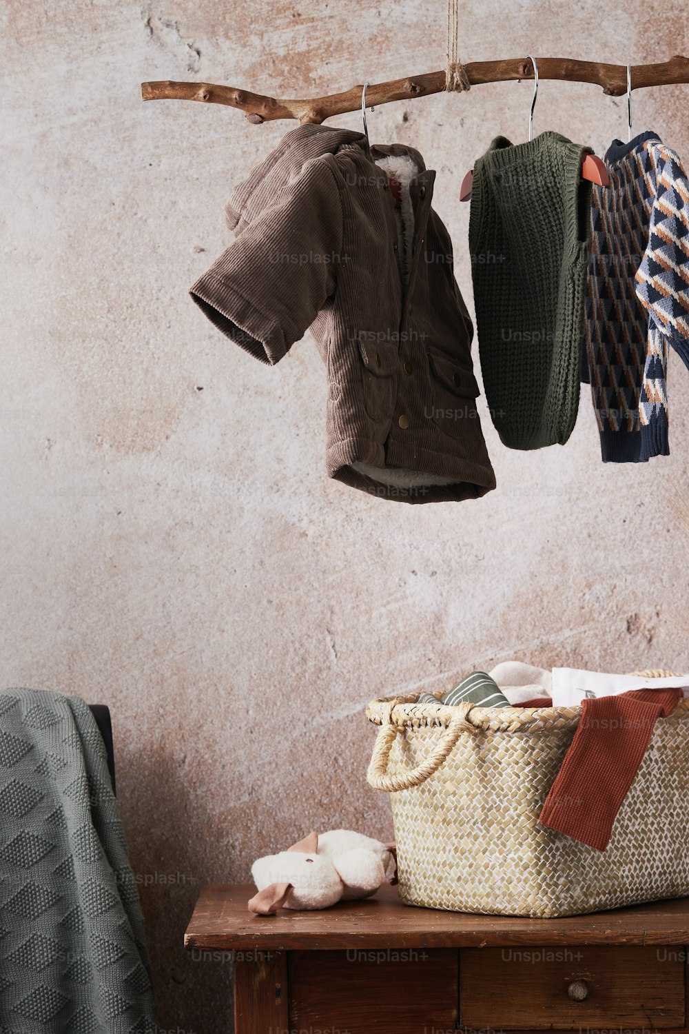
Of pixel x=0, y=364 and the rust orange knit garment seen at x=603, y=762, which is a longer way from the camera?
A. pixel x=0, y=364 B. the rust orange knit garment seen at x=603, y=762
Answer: A
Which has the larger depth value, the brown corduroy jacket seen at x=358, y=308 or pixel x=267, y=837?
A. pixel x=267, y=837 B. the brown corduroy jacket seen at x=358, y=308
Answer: A
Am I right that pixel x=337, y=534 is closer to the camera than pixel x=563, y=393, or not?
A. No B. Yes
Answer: A
